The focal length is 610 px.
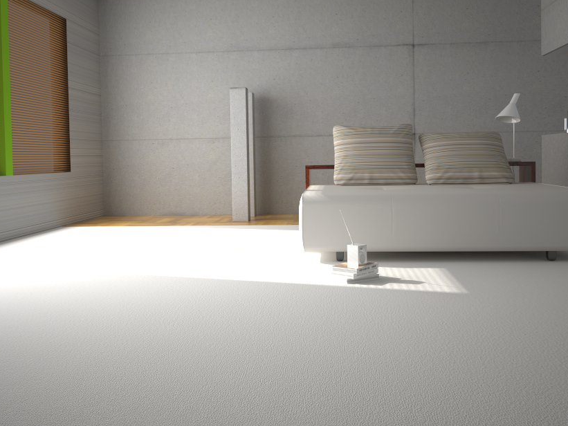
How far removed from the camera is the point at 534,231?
14.7ft

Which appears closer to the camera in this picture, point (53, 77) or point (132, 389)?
point (132, 389)

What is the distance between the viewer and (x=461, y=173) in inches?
221

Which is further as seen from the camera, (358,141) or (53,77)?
(53,77)

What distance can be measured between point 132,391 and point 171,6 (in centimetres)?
736

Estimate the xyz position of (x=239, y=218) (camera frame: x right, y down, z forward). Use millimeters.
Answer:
(-560, 63, 7738)

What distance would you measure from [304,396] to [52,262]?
3385 millimetres

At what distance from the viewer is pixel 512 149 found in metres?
8.30

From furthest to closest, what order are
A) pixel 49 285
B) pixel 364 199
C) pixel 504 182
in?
1. pixel 504 182
2. pixel 364 199
3. pixel 49 285

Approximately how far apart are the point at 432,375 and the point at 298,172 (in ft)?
21.0

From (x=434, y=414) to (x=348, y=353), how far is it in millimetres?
637

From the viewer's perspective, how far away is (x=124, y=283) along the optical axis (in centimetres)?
402

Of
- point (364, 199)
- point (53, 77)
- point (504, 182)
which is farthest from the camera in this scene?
point (53, 77)

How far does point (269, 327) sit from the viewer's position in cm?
293

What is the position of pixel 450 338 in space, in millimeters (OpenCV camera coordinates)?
(726, 545, 2711)

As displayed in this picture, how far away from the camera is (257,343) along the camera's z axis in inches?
106

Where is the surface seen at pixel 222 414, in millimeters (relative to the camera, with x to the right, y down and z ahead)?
(-193, 631, 1958)

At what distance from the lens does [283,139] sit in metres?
8.55

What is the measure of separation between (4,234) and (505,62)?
656cm

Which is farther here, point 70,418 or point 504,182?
point 504,182

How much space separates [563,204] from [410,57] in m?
4.39

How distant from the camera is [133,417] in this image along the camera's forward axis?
1.95 metres

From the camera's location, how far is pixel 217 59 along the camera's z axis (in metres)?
8.52
